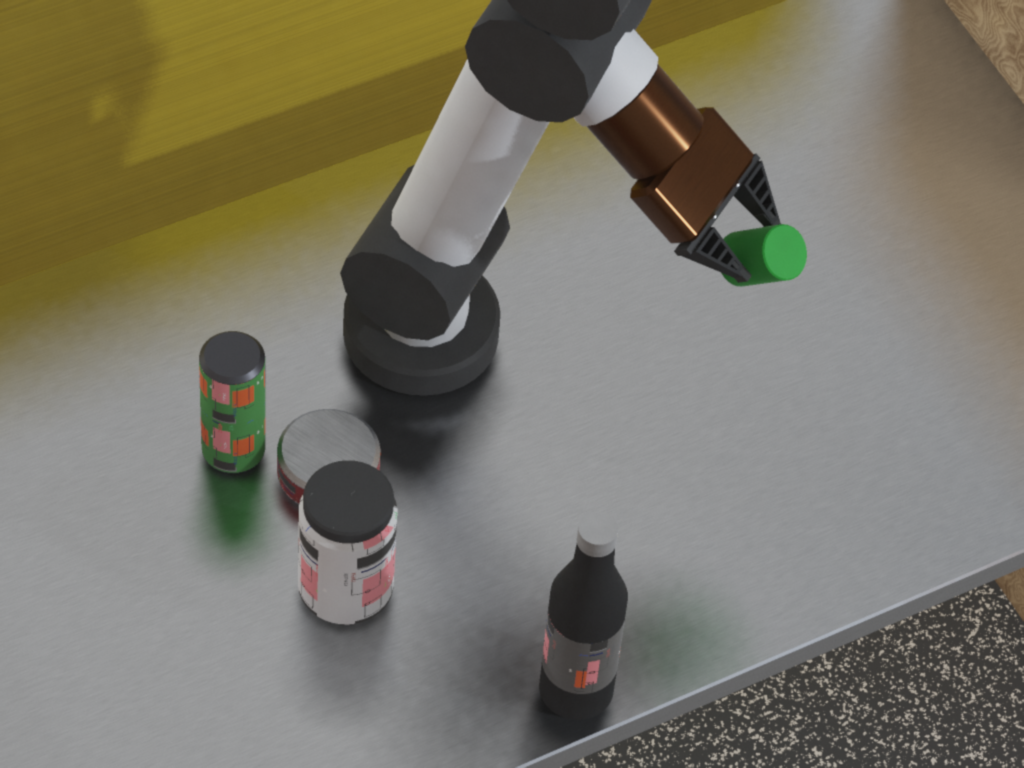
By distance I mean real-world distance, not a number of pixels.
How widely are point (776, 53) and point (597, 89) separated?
646mm

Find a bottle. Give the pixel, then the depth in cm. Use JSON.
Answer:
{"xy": [585, 624], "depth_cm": 269.7}

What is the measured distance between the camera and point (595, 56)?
2.59 m

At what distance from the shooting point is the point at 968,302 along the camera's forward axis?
3.08m

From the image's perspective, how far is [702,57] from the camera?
322.6cm

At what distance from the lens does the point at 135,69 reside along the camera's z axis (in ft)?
10.31

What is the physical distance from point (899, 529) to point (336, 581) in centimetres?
48.2

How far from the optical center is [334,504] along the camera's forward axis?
2.76 metres

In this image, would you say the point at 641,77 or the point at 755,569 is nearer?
the point at 641,77

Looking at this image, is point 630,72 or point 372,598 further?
point 372,598

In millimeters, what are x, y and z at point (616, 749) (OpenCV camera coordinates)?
(103, 361, 3493)

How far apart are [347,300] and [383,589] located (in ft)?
0.96

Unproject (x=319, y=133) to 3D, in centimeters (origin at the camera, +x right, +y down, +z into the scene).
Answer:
(-18.2, -23.7, 334.6)

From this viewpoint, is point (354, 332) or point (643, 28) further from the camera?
point (643, 28)

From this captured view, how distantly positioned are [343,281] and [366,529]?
0.862 feet

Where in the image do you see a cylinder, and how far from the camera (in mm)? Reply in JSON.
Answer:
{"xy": [768, 253], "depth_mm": 2694}

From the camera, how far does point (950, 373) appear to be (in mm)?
3032

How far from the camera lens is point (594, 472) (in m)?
2.95

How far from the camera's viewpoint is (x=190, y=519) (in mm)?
2901
